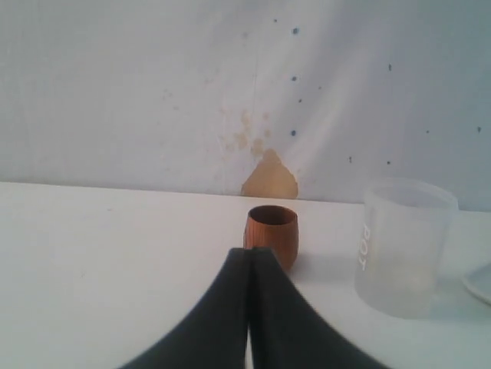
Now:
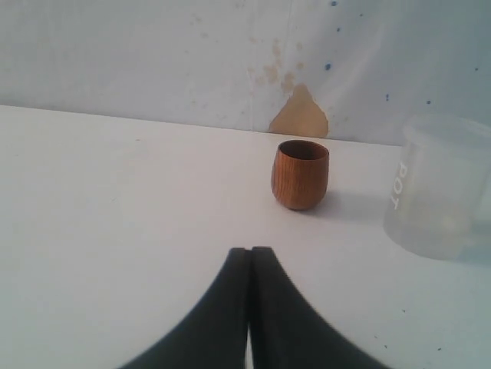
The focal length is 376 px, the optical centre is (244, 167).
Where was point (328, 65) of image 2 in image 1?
[294, 132]
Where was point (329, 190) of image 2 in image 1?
[300, 252]
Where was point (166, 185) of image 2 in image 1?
[138, 255]
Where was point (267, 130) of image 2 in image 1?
[239, 193]
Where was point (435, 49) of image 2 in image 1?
[388, 116]
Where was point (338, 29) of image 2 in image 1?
[300, 100]
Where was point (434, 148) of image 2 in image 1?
[392, 212]
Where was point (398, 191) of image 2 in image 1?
[364, 252]
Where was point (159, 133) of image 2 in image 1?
[132, 200]
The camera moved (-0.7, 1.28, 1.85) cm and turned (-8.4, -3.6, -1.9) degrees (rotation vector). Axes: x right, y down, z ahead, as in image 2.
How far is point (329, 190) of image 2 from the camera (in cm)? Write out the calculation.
In image 1: (300, 252)
Lens distortion: small
With the camera's turn undone = (300, 252) rotated by (8.4, 3.6, 1.9) degrees = (321, 198)
Parallax in x = 321 − 329 = -8 px, too small to triangulate
Estimated depth ≈ 54.6 cm
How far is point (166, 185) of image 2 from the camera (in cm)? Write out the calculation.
In image 1: (138, 255)
Lens distortion: small
With the camera's turn undone = (138, 255) rotated by (8.4, 3.6, 1.9) degrees = (163, 194)
Parallax in y = 194 − 185 = 9 px, too small to triangulate
Estimated depth ≈ 51.6 cm
